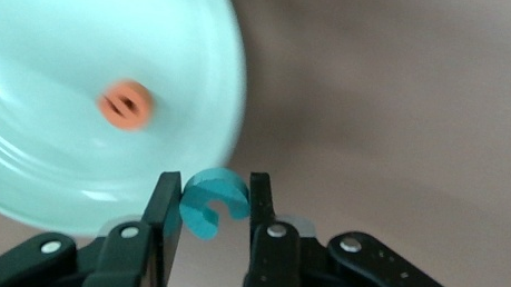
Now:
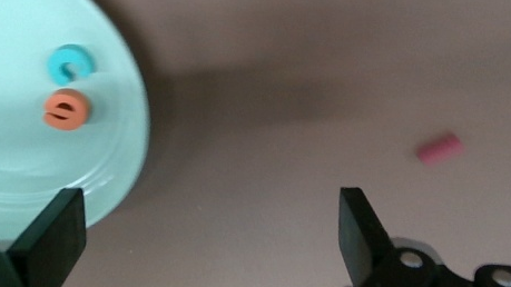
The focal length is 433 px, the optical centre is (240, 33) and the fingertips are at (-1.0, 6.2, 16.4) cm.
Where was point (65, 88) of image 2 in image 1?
[139, 83]
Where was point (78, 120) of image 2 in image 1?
[132, 123]
